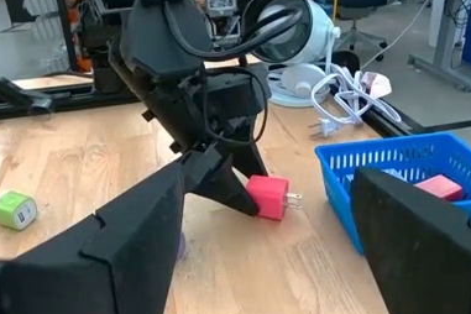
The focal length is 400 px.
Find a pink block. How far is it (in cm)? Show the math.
Position in the image: (267, 188)
Edge pixels: (262, 217), (269, 177)
Size in the image = √((269 - 262)² + (217 - 177)²) = 41 px
Physical size ≈ 4.0 cm
Depth = focal length × physical size / size in the image = 400 × 4.0 / 41 = 39.0 cm
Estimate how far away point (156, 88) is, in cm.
35.7
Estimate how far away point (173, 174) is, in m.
0.096
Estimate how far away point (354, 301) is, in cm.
31.4
